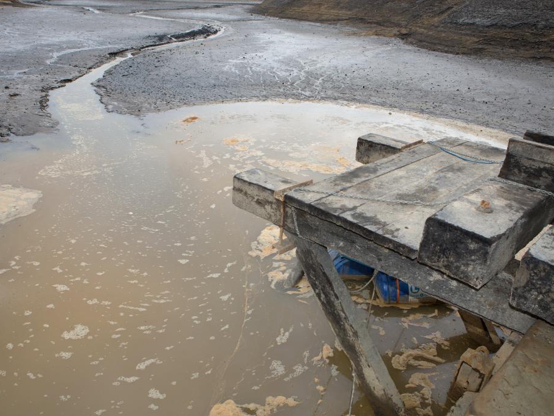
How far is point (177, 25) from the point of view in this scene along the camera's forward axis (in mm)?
20880

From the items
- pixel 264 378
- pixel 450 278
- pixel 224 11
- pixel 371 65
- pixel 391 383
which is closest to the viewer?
pixel 450 278

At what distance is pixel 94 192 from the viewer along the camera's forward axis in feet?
18.4

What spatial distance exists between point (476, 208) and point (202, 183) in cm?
441

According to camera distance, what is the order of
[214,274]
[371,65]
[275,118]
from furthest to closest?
1. [371,65]
2. [275,118]
3. [214,274]

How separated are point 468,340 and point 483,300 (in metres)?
1.80

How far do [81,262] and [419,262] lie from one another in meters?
3.34

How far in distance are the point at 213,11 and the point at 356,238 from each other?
94.7 ft

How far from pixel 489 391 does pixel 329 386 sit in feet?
5.52

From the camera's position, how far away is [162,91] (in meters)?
10.00

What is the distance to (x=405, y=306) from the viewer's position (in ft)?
13.2

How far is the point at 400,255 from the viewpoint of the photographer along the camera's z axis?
2.14 meters

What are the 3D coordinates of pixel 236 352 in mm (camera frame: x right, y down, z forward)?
(-305, 1084, 3462)

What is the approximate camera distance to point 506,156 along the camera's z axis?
237 centimetres

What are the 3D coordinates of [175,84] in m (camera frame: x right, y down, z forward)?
(-2.31, -2.79, 10.51)

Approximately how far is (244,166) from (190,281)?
255 centimetres

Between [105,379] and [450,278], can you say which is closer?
[450,278]

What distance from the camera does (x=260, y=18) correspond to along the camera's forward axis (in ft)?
81.2

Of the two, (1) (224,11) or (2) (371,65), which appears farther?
(1) (224,11)

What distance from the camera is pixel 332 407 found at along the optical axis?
3076 millimetres

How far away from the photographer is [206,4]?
31945mm

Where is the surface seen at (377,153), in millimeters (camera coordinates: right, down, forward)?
(778, -417, 3555)

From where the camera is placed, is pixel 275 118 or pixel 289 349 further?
pixel 275 118
